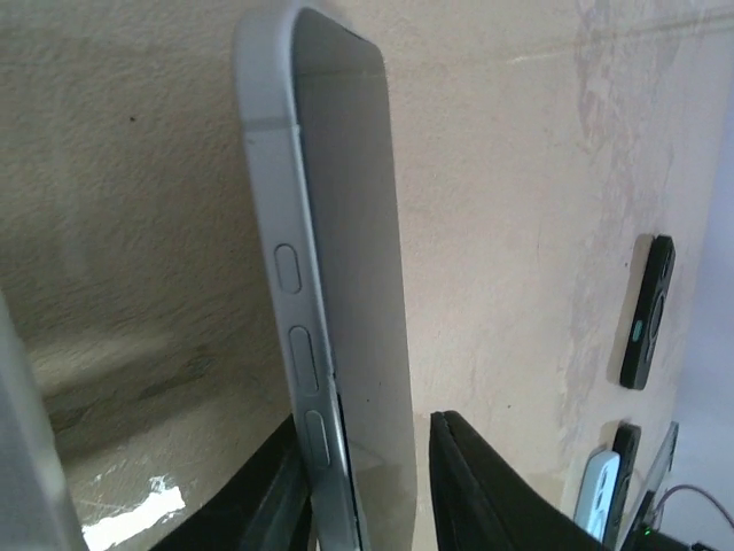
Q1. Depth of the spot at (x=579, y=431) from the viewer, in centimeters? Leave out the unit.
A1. 34.0

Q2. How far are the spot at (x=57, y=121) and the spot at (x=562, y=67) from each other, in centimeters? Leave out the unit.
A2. 21.2

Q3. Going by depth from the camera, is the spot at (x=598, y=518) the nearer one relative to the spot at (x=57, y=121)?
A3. no

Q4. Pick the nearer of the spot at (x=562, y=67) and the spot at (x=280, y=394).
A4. spot at (x=280, y=394)

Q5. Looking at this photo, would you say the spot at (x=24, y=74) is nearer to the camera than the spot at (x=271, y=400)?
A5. yes

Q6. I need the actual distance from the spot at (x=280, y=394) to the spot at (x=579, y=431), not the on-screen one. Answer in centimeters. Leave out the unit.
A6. 30.5

